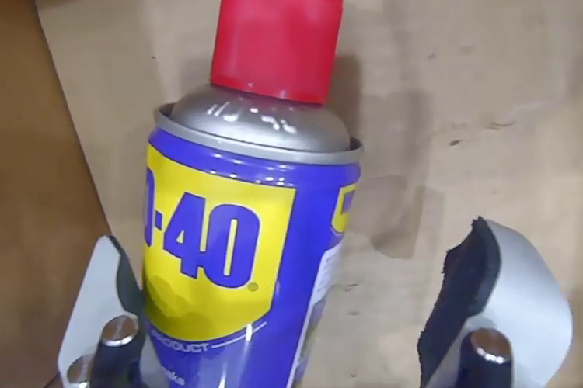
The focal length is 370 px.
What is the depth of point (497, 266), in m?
0.08
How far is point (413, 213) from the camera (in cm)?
14.7
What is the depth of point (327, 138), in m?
0.09
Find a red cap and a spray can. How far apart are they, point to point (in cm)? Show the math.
Red cap: pixel (277, 29), depth ≈ 8.4 cm
Spray can: pixel (253, 171), depth ≈ 8.3 cm
Gap in the image plane ≈ 3.4 cm
Depth gap = 8.4 - 8.3 = 0.1 cm
Total distance = √(gap in the image plane² + depth gap²) = √(3.4² + 0.1²) = 3.4 cm
